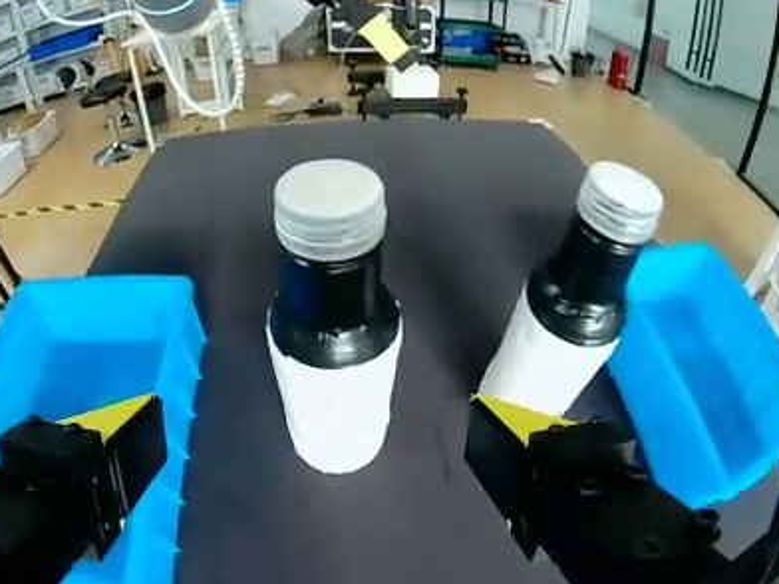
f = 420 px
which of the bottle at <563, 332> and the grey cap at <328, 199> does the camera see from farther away The bottle.
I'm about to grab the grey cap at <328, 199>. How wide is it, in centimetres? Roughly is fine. ~4 cm.
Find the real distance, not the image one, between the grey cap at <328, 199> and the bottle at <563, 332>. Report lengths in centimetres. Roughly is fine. ~13 cm.
